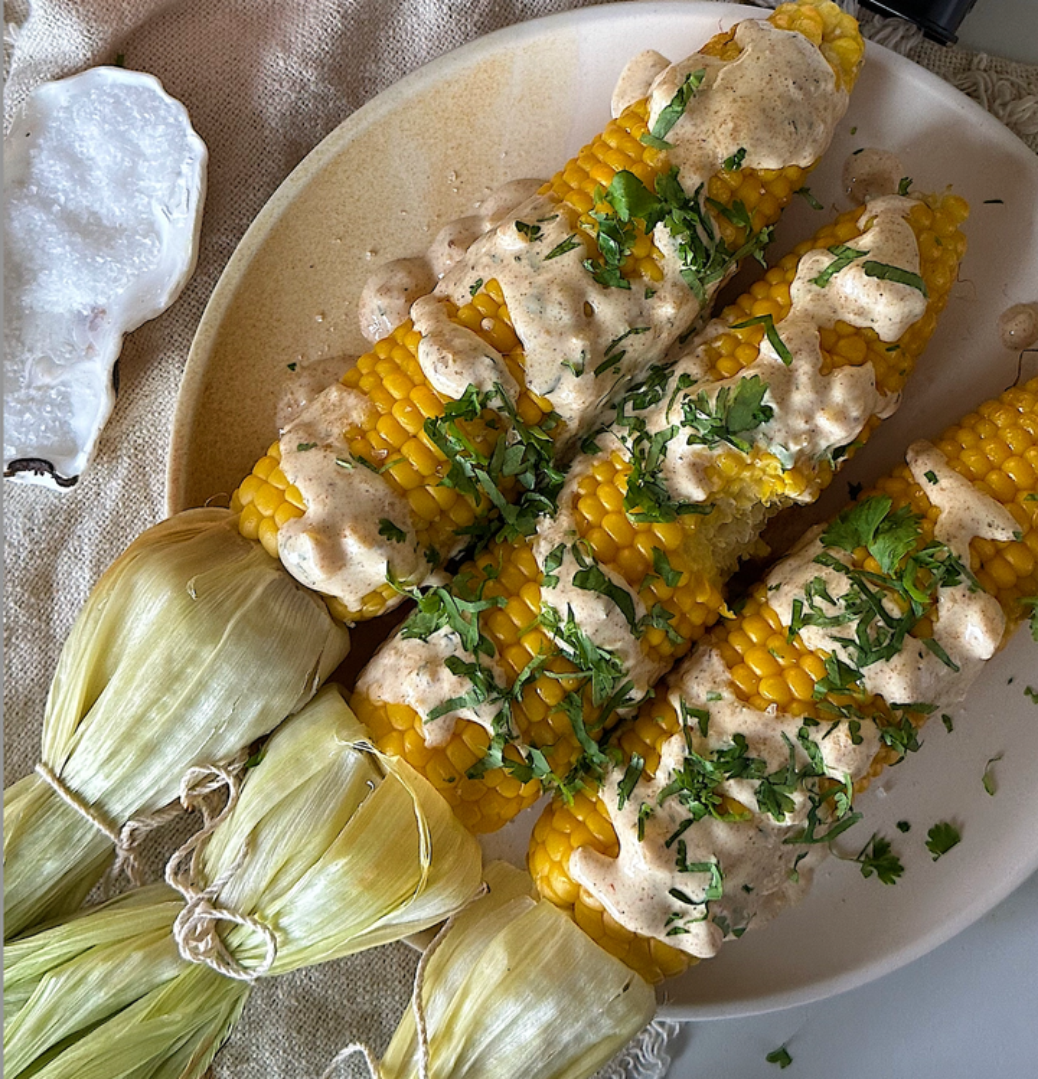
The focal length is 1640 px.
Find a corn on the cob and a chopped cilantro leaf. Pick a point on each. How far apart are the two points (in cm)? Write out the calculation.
Corn on the cob: at (637, 553), depth ≈ 38.5 cm
Chopped cilantro leaf: at (727, 414), depth ≈ 37.8 cm
Gap across the image ≈ 3.8 cm
Depth gap = 38.5 − 37.8 = 0.7 cm
Straight-line distance = √(gap across the image² + depth gap²) = √(3.8² + 0.7²) = 3.9 cm
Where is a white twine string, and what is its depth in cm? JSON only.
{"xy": [203, 901], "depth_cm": 39.0}
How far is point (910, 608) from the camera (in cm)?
38.1
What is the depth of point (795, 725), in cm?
38.5
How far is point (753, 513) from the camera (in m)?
0.40
